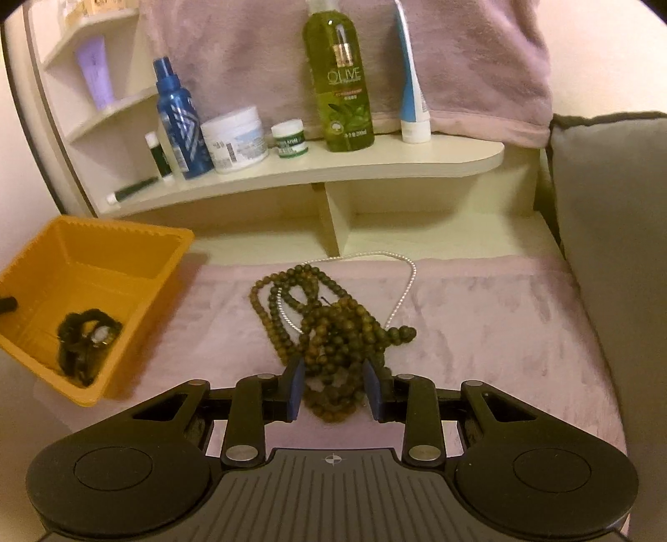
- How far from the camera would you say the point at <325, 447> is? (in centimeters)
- approx. 18.0 centimeters
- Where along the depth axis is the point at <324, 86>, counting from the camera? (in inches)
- approx. 9.4 inches
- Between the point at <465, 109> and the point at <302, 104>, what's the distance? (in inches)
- approx. 6.7 inches
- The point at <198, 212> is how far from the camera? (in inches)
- approx. 17.2 inches
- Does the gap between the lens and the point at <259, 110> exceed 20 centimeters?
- yes
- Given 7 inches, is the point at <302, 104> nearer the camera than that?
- no
